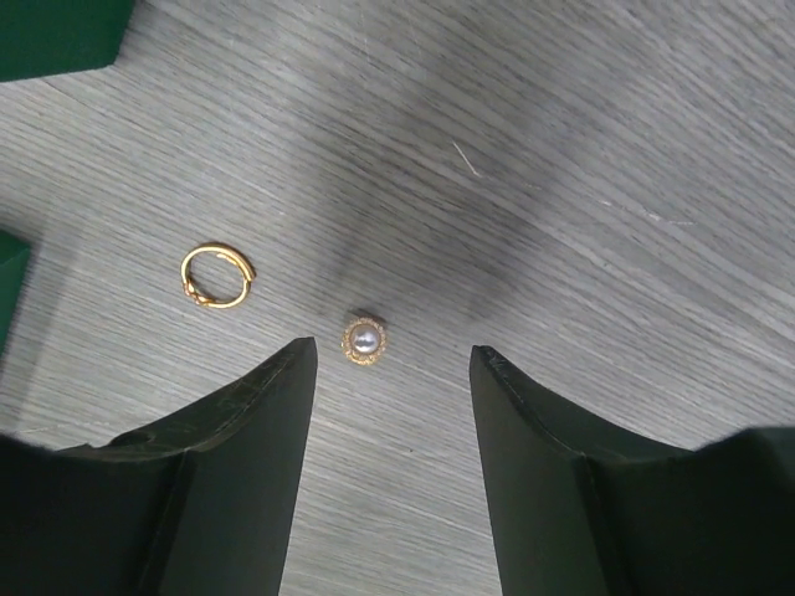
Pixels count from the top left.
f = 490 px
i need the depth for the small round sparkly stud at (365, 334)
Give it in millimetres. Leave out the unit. 164
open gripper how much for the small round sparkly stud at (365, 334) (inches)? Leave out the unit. 0.6
